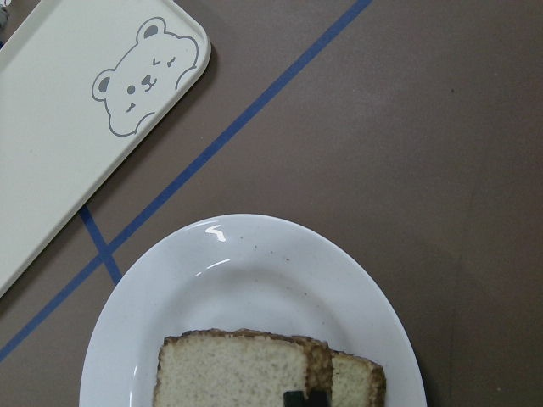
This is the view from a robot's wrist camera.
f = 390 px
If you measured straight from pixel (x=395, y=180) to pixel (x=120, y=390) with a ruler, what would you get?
Best guess: 23.3 cm.
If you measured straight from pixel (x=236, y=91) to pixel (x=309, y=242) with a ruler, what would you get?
Best guess: 15.9 cm.
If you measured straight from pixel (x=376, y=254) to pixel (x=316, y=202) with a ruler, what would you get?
Best guess: 5.5 cm.
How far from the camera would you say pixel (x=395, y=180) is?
Around 25.4 cm.
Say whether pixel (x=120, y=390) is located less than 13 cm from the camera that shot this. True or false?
False.
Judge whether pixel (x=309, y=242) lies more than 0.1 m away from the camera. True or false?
True.
